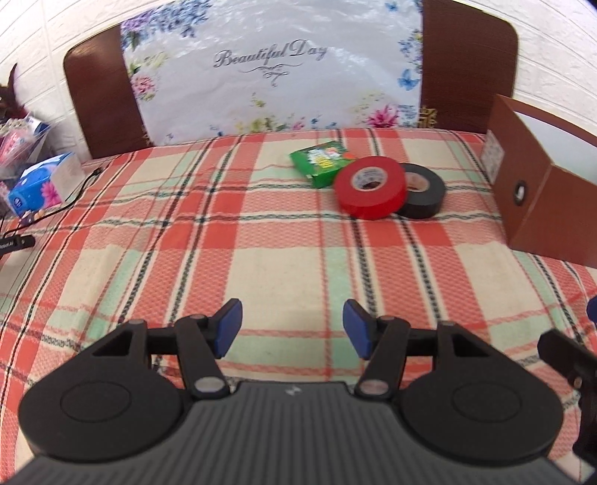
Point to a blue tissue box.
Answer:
(41, 185)

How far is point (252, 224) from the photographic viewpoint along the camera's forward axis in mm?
260

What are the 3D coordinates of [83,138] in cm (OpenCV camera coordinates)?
(-42.7, -21.0, 43.0)

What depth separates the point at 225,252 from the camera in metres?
0.240

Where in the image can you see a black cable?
(71, 202)

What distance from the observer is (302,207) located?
10.66 inches

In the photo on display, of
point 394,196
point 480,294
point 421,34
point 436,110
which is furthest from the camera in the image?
point 436,110

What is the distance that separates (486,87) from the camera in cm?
33.8

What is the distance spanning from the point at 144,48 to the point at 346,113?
34.5cm

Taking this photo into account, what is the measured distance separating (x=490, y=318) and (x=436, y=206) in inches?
4.80

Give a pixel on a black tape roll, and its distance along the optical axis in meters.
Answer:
[424, 189], 0.258 meters

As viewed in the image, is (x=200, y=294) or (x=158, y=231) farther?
(x=158, y=231)

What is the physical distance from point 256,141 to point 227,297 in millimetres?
256

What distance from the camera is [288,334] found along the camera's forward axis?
0.180 m

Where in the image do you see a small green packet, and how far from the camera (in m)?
(322, 161), 0.294 m

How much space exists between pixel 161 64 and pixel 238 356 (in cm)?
42.6

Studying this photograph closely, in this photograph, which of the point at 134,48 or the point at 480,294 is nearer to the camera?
the point at 480,294

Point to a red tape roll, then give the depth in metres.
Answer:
[369,187], 0.246 metres

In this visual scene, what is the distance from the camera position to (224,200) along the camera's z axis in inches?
11.37

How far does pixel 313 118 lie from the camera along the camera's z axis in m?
0.413

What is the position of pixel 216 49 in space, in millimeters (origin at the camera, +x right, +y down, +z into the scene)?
(-110, -282, 332)

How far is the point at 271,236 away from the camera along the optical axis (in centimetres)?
24.7
